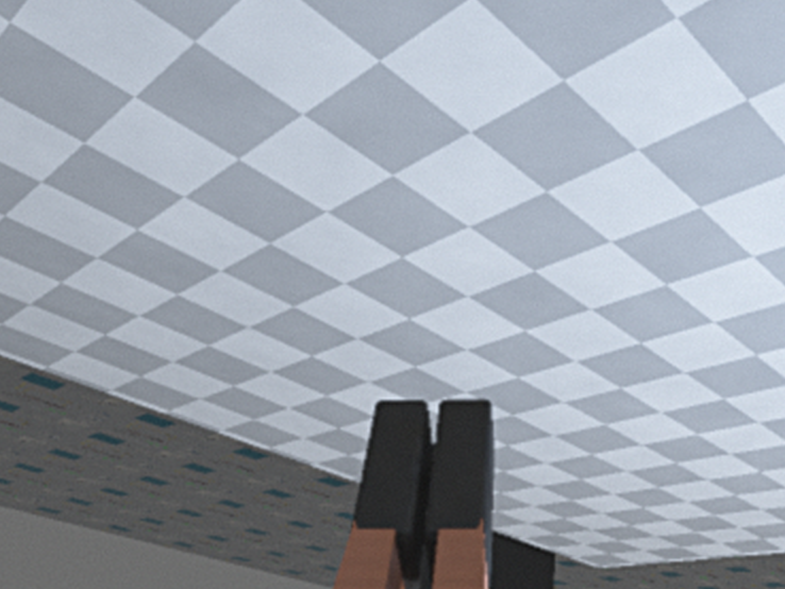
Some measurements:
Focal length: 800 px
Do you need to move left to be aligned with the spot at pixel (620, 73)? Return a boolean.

False

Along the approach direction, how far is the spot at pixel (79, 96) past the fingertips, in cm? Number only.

25.6

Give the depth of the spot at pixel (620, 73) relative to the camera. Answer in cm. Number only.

30.1

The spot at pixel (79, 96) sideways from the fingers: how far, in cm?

17.8 to the left

